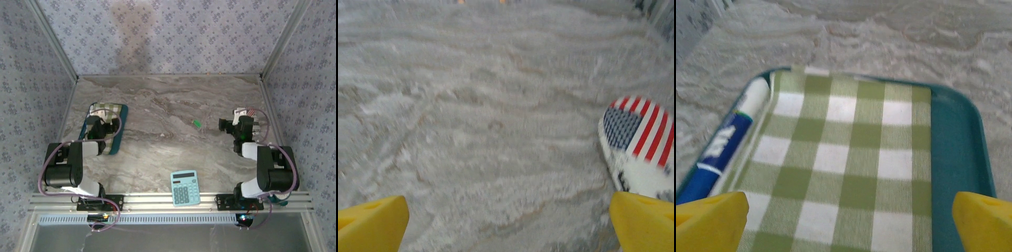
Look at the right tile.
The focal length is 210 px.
**What is the fingertip distance to the green checked cloth @ <844, 152>?**
approx. 7.5 cm

**Is the fingertip distance to the teal tray @ <970, 141> shorter than 30 cm?**
yep

